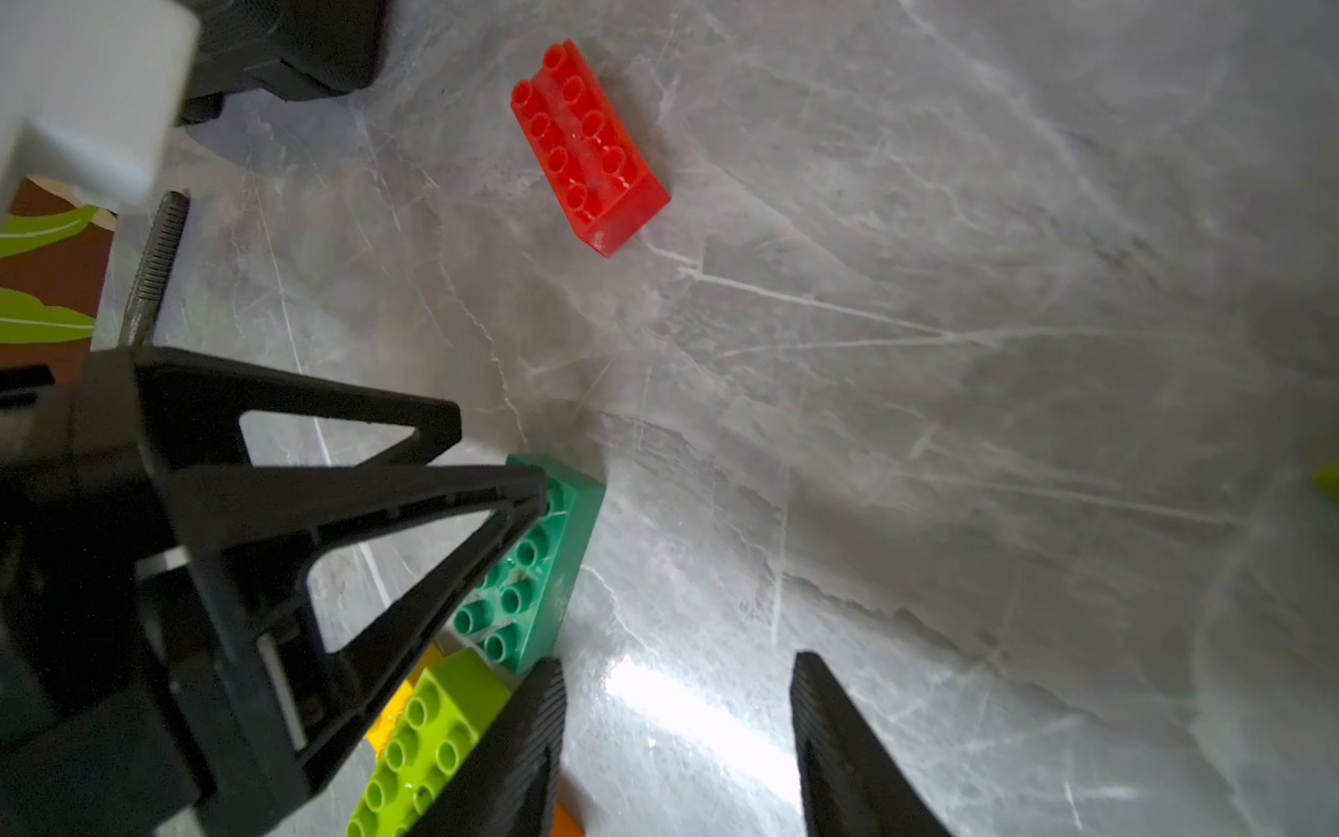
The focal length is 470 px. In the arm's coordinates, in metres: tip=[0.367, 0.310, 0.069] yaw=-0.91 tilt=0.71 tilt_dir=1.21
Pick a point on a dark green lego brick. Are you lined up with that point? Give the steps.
Dark green lego brick: pixel (509, 617)
Going straight down, the gripper lands at: (744, 612)
Error right in the picture ≈ -0.076 m
Error up in the picture ≈ -0.004 m
Picture right, in the arm's axes = (cos(yaw), sin(yaw)) = (cos(-0.91), sin(-0.91)) = (0.614, -0.790)
Picture up, in the arm's axes = (-sin(yaw), cos(yaw)) = (0.790, 0.614)
Move = error right × picture right + error up × picture up = -0.076 × (0.614, -0.790) + (-0.004) × (0.790, 0.614) = (-0.050, 0.058) m
New position = tip + move = (0.367, 0.310) + (-0.050, 0.058) = (0.317, 0.368) m
Distance to move = √((-0.050)² + 0.058²) = 0.077 m
Lined up (within 0.02 m)? 0.077 ≥ 0.02, so no
